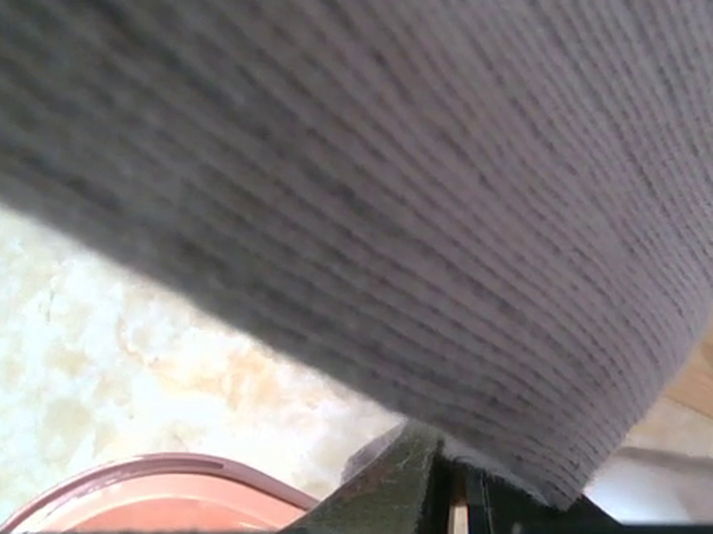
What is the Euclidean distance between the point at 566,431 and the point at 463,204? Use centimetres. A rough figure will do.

4 centimetres

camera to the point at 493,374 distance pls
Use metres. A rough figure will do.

0.08 metres

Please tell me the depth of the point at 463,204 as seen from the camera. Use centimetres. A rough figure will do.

7 centimetres

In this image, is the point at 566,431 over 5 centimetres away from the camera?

yes

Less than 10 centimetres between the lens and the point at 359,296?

yes

